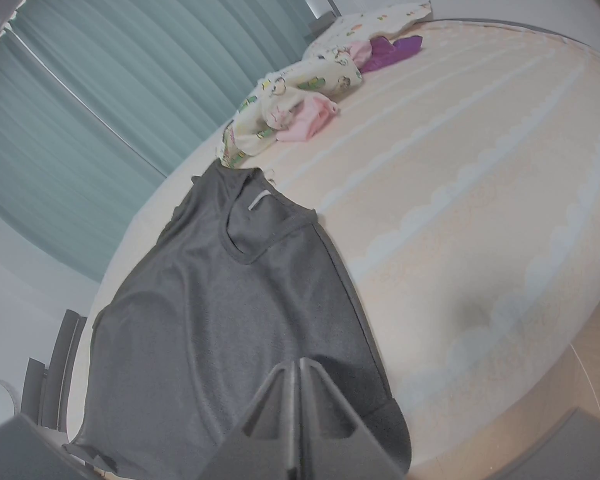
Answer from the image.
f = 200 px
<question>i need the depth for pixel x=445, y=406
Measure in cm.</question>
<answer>6.2</answer>
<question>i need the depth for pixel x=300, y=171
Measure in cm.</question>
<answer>23.7</answer>
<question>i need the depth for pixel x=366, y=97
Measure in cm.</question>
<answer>28.3</answer>
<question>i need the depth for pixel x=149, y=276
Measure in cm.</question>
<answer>29.4</answer>
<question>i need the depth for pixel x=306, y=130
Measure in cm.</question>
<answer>27.3</answer>
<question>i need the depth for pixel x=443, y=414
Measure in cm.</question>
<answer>6.0</answer>
